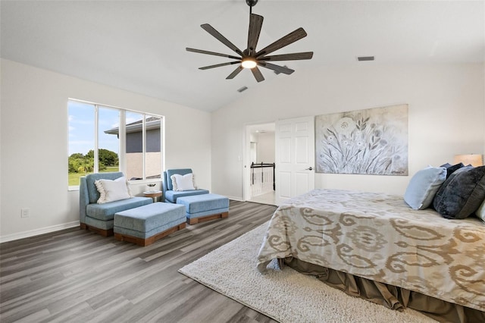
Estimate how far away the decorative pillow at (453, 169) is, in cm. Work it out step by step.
Edge pixels: (446, 175), (464, 165)
Physical size ≈ 21.4 cm
Apparent size = √((464 - 446)² + (175 - 165)²) = 21 px
Focal length ≈ 200 px
Depth = focal length · physical size / apparent size = 200 · 21.4 / 21 = 203.8 cm
